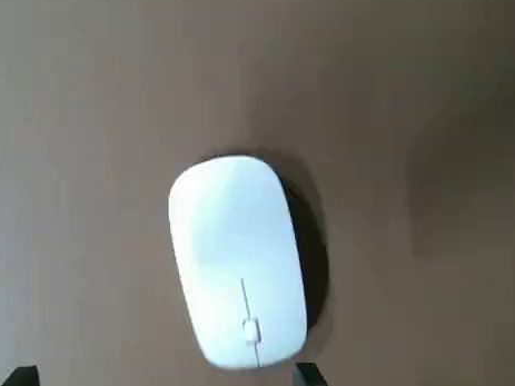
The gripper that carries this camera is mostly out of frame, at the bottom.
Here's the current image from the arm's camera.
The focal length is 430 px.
Q: pointing at the white mouse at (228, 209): required horizontal and vertical move
A. right: 25 mm, down: 52 mm
B. right: 25 mm, up: 52 mm
C. left: 25 mm, up: 52 mm
D. left: 25 mm, down: 52 mm
A: B.
Q: Along the gripper's pointing direction, would the white mouse lie beyond a 100 mm advance?
A. Yes
B. No
A: B.
